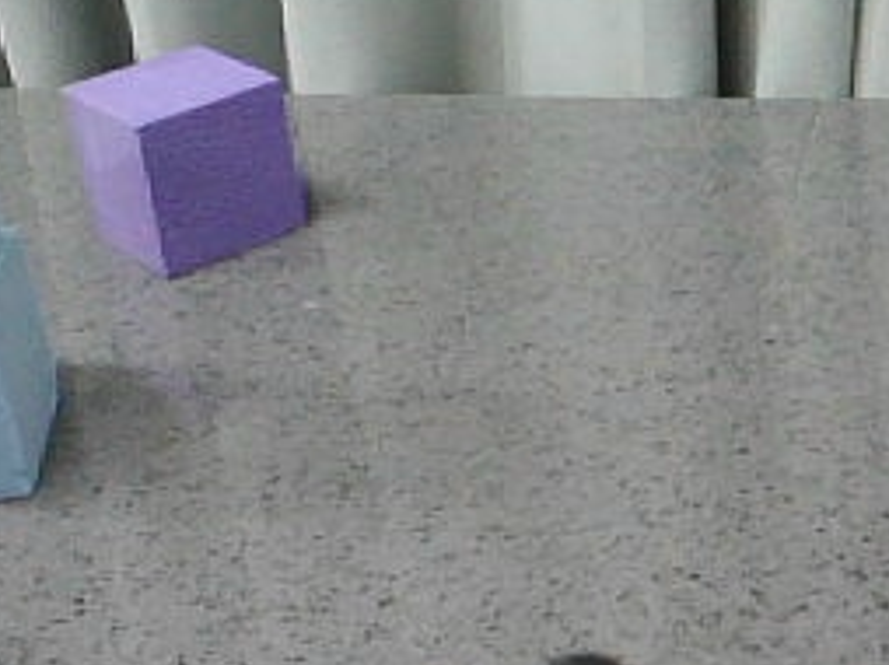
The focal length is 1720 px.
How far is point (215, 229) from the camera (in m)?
0.626
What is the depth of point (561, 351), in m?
0.550
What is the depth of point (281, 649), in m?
0.430
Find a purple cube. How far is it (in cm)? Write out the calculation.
Position in the image: (194, 176)
Edges: (165, 57), (214, 261)
Apparent span = sqrt((214 - 165)^2 + (261 - 57)^2) = 210 px
Physical span: about 8.0 cm
Depth = focal length * physical span / apparent span = 1720 * 8.0 / 210 = 65.5 cm
